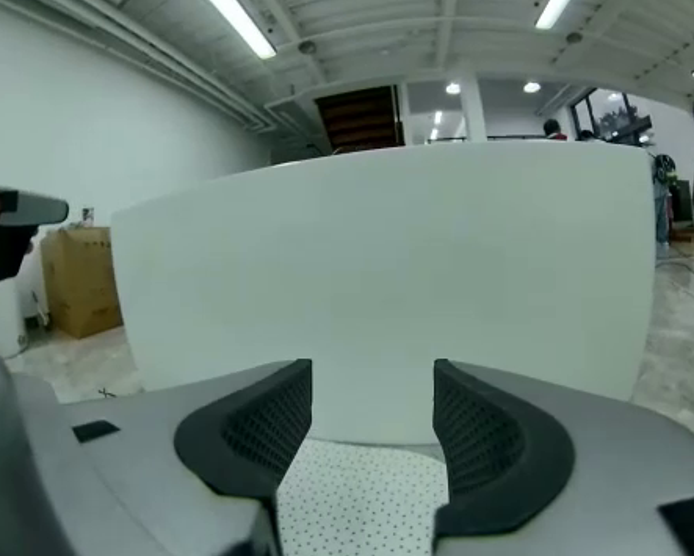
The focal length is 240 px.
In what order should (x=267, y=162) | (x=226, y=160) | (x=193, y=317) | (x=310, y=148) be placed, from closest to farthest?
(x=193, y=317) < (x=226, y=160) < (x=267, y=162) < (x=310, y=148)

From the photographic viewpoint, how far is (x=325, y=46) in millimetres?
2144

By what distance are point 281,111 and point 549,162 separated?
164.43 inches

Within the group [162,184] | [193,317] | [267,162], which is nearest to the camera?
[193,317]

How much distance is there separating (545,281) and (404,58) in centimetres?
358.9

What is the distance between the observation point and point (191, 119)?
246.8 cm

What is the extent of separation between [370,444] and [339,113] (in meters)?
4.24

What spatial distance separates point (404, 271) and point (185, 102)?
12.022 ft

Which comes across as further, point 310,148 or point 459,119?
point 310,148

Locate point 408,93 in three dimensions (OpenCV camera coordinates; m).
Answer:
(0.894, -2.857, 2.941)

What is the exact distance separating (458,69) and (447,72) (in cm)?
16.6

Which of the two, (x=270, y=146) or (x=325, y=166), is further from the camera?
(x=270, y=146)

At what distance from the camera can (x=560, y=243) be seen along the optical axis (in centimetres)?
29.8

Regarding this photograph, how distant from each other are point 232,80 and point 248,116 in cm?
64.3

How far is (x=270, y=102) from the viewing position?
10.053 feet

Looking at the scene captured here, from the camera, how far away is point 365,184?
356mm

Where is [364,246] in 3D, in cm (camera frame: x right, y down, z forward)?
(2.7, -5.0, 37.6)

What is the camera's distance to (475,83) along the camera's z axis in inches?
88.65

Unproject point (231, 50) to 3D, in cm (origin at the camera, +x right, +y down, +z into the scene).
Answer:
(-153.1, -269.9, 203.0)

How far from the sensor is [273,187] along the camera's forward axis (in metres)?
0.39

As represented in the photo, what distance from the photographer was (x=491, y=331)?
13.93 inches

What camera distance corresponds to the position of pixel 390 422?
0.43 m
